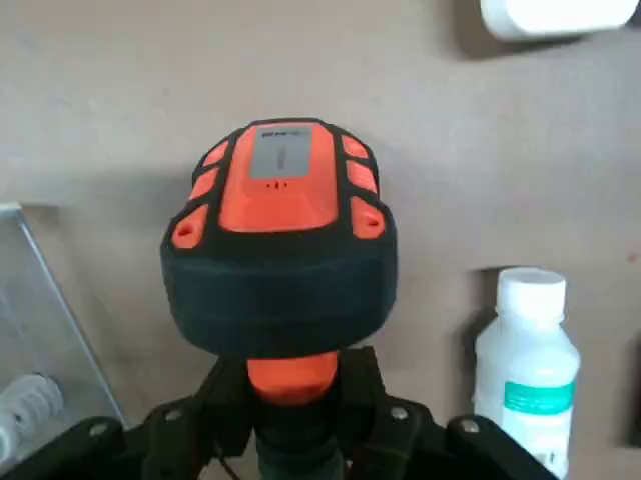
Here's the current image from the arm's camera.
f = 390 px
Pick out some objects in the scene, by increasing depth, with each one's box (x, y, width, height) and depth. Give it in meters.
- white plastic bottle: [475, 268, 105, 211], 0.175 m
- white plastic bottle: [0, 374, 64, 102], 0.206 m
- clear plastic container: [0, 205, 122, 270], 0.218 m

